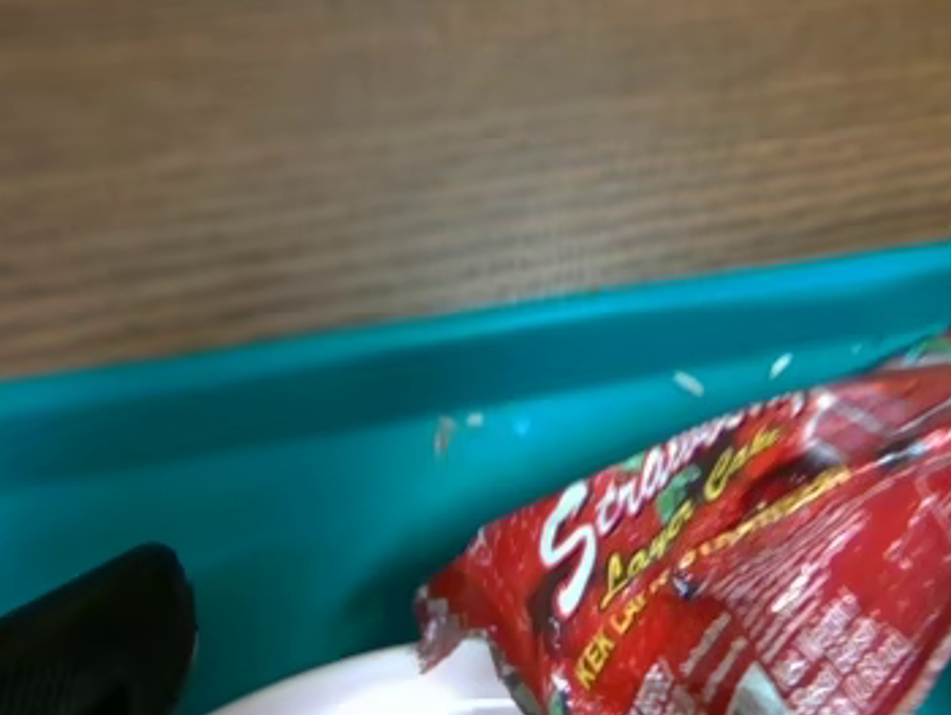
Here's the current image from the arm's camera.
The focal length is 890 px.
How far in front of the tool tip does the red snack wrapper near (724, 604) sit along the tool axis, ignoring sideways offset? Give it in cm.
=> About 2.3 cm along the axis.
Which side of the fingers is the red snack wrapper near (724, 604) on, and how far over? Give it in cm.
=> I'd say 1.8 cm right.
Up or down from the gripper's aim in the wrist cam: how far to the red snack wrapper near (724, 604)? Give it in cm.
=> About 2.5 cm down.
